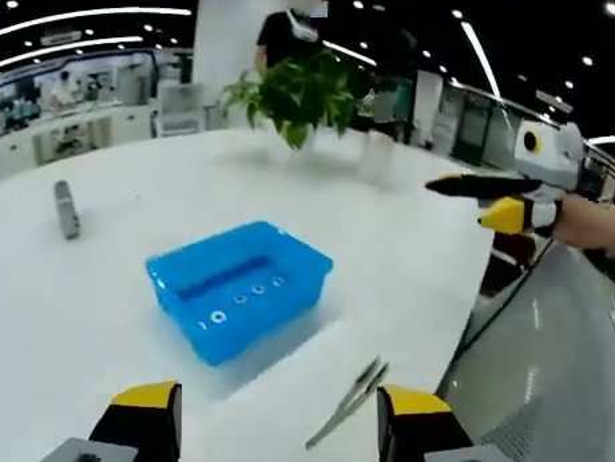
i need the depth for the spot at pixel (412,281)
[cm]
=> Approximately 38.7 cm.
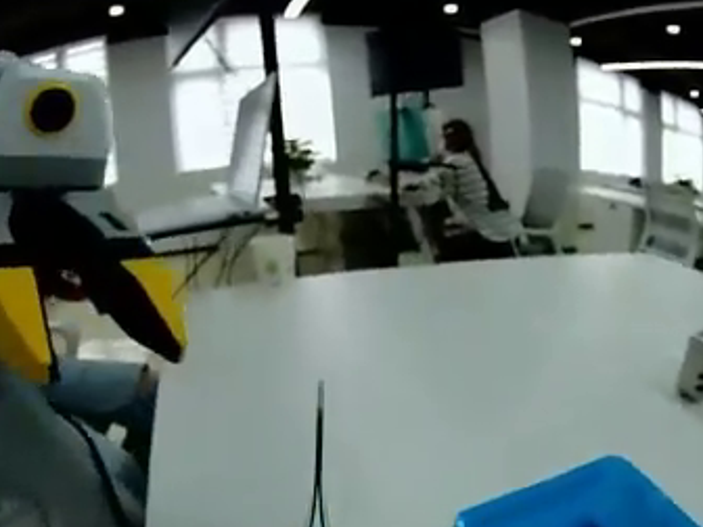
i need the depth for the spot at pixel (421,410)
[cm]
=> Approximately 35.4 cm.
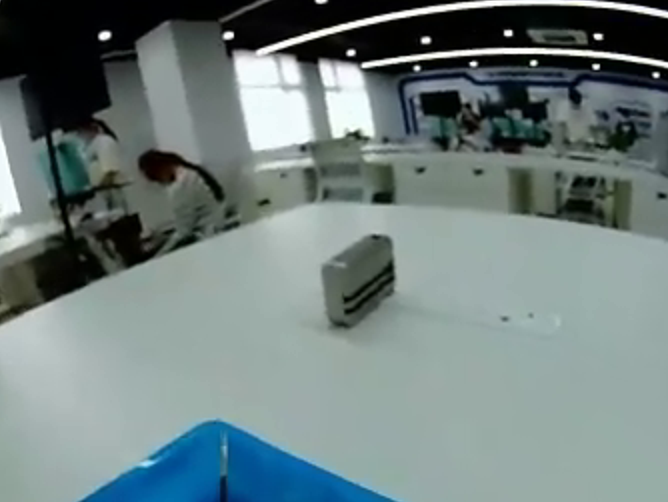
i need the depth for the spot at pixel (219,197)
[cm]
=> Approximately 217.0 cm.
